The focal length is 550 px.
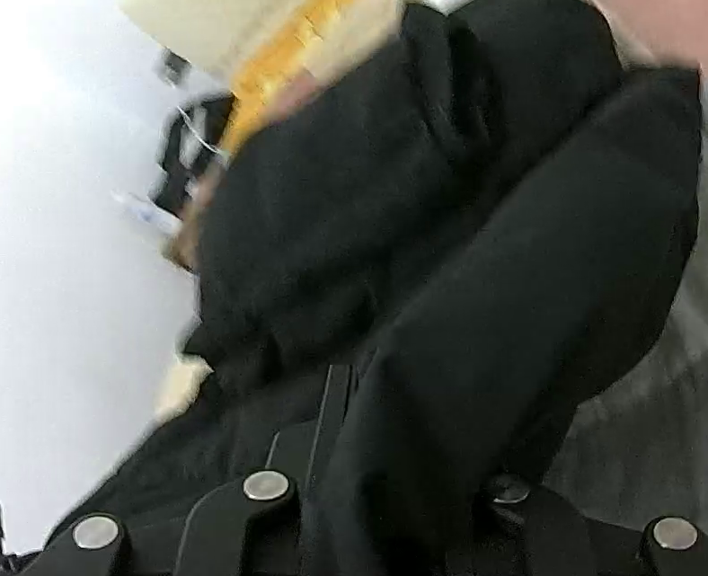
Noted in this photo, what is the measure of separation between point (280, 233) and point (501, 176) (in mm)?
178

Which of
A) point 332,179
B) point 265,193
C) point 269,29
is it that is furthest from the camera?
point 269,29

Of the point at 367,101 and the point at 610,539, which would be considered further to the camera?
the point at 367,101

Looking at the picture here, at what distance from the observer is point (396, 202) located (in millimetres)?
362

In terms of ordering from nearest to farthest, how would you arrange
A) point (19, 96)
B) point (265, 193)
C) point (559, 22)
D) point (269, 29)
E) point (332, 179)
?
1. point (559, 22)
2. point (332, 179)
3. point (265, 193)
4. point (269, 29)
5. point (19, 96)

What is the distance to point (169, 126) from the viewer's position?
1.807 metres

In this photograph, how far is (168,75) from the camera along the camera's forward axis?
1.621 meters

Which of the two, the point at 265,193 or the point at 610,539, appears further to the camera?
the point at 265,193

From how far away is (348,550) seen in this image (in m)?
0.078

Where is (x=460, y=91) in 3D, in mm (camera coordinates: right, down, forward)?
(70, -130, 345)

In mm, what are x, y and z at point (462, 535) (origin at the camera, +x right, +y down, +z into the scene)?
(17, 40, 82)

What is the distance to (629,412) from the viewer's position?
0.236 metres

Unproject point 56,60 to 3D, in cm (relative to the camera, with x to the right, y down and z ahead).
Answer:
(-104.6, -75.9, 159.9)

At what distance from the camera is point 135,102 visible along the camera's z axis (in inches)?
68.62

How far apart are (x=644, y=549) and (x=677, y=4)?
1.369 feet

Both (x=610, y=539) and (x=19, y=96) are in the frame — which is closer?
(x=610, y=539)

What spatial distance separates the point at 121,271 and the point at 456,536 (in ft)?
5.560

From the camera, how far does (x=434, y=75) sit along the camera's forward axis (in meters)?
0.347

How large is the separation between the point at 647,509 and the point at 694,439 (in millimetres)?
39

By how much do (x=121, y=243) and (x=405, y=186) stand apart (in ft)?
4.900

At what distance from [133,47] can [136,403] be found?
1090 millimetres

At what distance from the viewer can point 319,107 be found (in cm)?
40.3

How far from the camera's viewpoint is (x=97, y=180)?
5.432 feet
